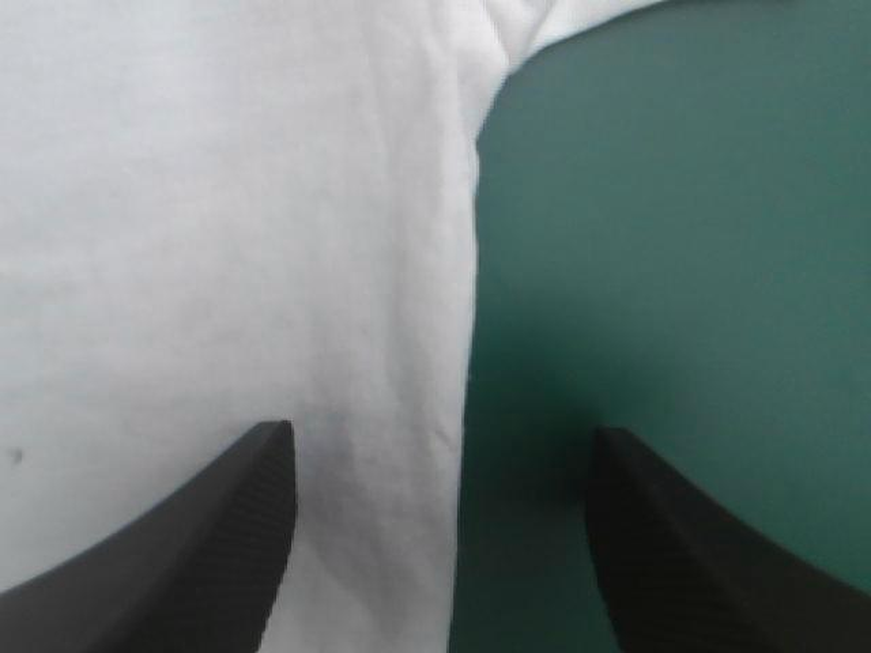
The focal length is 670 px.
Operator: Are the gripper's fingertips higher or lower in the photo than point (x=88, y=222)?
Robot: Lower.
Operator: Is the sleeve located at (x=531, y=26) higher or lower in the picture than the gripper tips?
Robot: Higher.
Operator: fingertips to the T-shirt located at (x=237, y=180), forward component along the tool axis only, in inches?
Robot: About 0.7 inches.
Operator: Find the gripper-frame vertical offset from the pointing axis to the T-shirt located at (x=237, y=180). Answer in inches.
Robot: Up 2.0 inches.
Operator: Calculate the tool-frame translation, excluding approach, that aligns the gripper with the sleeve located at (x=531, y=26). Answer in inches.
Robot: Right 0.6 inches, up 3.0 inches.
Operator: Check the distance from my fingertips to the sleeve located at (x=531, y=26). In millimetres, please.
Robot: About 81 millimetres.
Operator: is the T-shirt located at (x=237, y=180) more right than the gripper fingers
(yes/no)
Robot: No.
